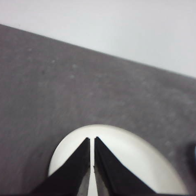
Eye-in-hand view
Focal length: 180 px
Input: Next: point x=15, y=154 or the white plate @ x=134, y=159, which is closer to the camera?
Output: Point x=15, y=154.
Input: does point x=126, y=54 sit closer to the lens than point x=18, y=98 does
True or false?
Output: False.
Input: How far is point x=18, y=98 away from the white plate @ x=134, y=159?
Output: Approximately 9.2 inches.
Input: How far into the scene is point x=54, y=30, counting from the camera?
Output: Approximately 26.4 inches.
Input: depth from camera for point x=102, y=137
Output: Approximately 12.7 inches.
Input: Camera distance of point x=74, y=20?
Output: Approximately 26.3 inches.
